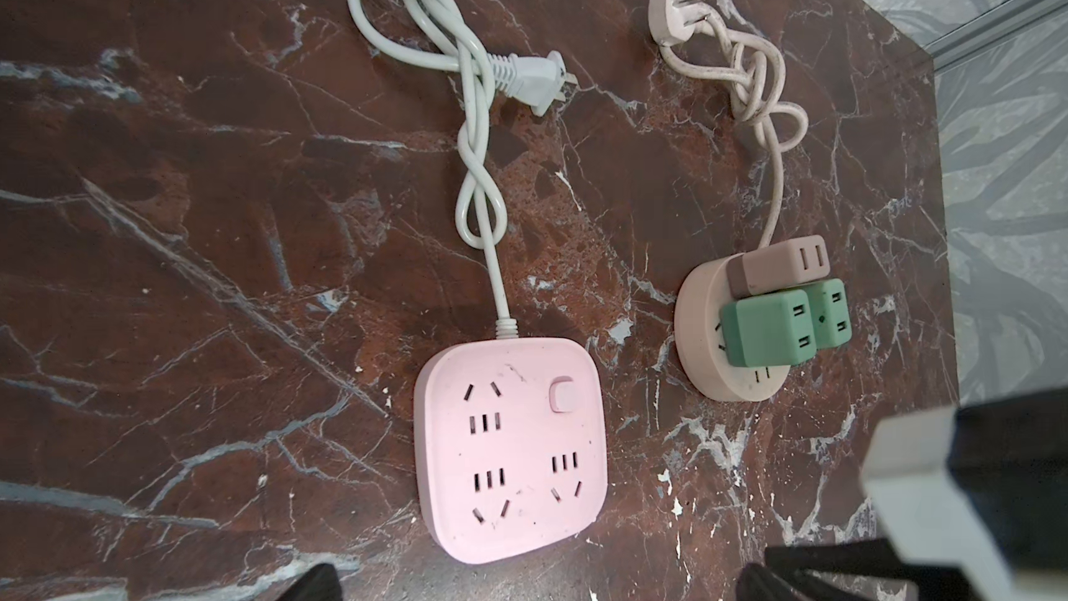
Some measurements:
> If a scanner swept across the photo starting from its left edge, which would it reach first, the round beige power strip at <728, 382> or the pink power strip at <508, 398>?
the pink power strip
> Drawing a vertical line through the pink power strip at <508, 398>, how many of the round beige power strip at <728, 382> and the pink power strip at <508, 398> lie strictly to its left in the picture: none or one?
none
